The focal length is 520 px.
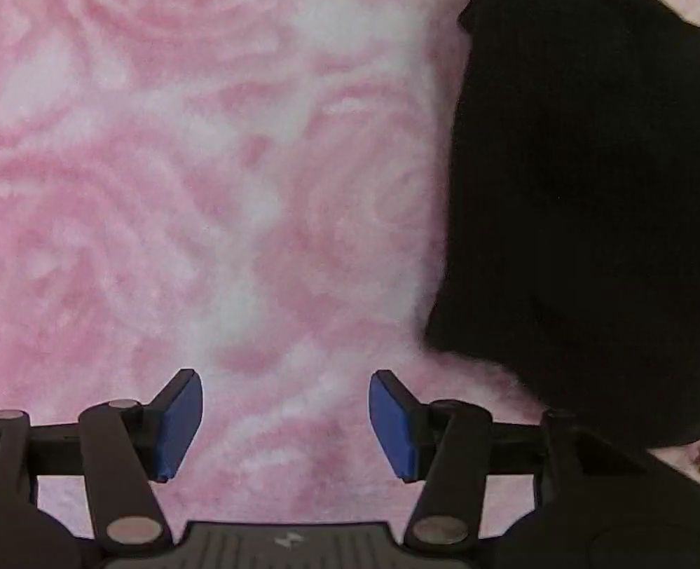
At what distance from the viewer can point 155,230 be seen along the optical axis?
0.574 ft

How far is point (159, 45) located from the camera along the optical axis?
0.19m

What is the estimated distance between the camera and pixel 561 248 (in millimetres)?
210

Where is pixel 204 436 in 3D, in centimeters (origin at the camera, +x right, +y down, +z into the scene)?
(-4.9, 5.3, 17.0)

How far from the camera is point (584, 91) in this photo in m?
0.20

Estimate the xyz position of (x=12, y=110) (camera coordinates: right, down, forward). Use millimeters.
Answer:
(-127, -65, 159)

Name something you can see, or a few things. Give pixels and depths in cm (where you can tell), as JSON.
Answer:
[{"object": "black garment", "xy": [628, 186]}, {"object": "plush rose-patterned blanket", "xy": [131, 102], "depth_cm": 17.8}]

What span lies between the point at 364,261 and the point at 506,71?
106mm

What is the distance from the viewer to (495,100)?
0.701 ft

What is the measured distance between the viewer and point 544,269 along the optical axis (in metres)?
0.21

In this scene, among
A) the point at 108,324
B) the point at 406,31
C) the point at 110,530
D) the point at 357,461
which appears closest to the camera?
the point at 110,530

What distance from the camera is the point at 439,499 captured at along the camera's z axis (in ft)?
0.23

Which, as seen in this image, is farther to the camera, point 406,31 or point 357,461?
point 406,31

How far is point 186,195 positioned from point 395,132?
9.4 centimetres

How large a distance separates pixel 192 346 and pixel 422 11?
0.20 m

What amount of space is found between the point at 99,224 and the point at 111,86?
0.186ft

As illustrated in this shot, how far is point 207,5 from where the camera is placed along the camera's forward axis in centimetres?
19.7

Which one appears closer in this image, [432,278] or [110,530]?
[110,530]
